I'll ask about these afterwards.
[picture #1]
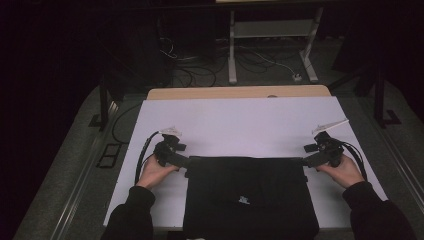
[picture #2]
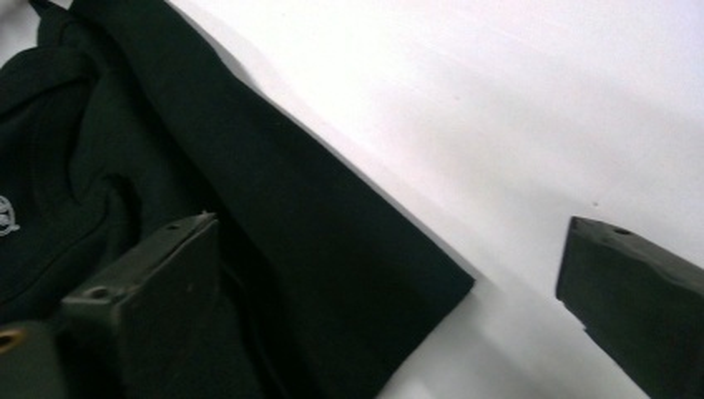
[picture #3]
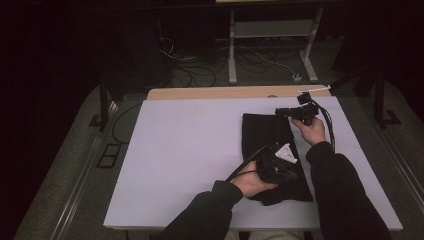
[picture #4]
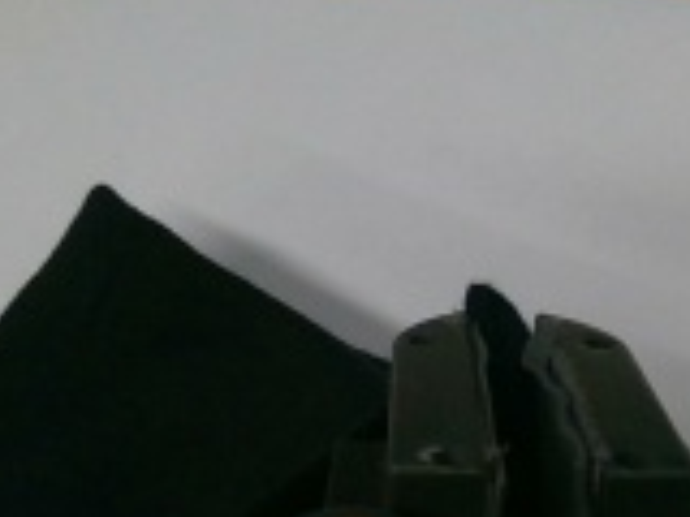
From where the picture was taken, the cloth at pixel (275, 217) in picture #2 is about 14.8 cm away.
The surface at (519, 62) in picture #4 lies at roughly 22.7 cm from the camera.
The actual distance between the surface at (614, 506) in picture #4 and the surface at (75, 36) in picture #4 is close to 27.2 cm.
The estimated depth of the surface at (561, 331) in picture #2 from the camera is 11.0 cm.
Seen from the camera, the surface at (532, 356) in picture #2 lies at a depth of 11.0 cm.
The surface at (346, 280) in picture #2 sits 13.2 cm from the camera.
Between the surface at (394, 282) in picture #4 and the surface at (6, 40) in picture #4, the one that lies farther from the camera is the surface at (6, 40) in picture #4.
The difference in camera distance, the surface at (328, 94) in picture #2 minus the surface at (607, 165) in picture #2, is 5.1 cm.
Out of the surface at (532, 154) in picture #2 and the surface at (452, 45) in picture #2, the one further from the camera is the surface at (452, 45) in picture #2.
